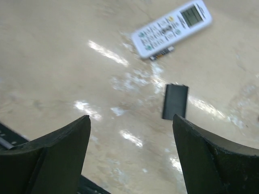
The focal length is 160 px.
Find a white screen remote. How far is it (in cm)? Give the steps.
Location: (171, 28)
Endpoints: (135, 47), (207, 9)
Span in pixels = √((207 - 135)² + (47 - 9)²) = 81 px
Actual span ≈ 13.0 cm
Depth = focal length × actual span / span in pixels = 160 × 13.0 / 81 = 25.7 cm
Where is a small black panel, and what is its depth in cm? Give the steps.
Location: (175, 101)
Endpoints: (173, 116), (177, 84)
Span in pixels = √((177 - 173)² + (116 - 84)²) = 32 px
Actual span ≈ 5.6 cm
Depth = focal length × actual span / span in pixels = 160 × 5.6 / 32 = 28.0 cm
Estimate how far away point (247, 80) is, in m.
0.266
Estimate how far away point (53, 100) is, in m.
0.305
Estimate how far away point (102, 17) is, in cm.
29.5
